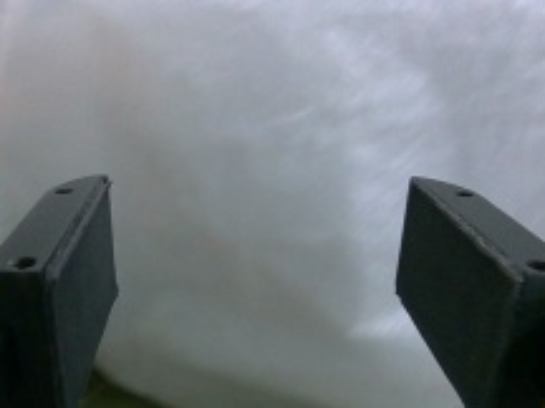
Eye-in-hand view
Q: Are the camera and pixel column 8, row 341 separated by more than 6 inches?
A: No
Q: Need to know if pixel column 309, row 288 is further from the camera than pixel column 490, row 374.
A: Yes
Q: what depth is the bag @ column 324, row 144 at
A: 6.6 inches
Q: Does pixel column 248, row 154 or pixel column 488, row 401 sit farther from the camera?
A: Pixel column 248, row 154
Q: Let me know the depth of pixel column 213, row 61.
A: 6.5 inches
Q: What's the camera's distance to pixel column 180, row 28?
A: 6.5 inches
Q: Give an estimate of the distance between the bag @ column 324, row 144 and pixel column 180, row 28.
A: 2.2 inches
Q: Estimate the real-world distance between pixel column 213, row 61 and pixel column 8, row 341.
A: 4.4 inches
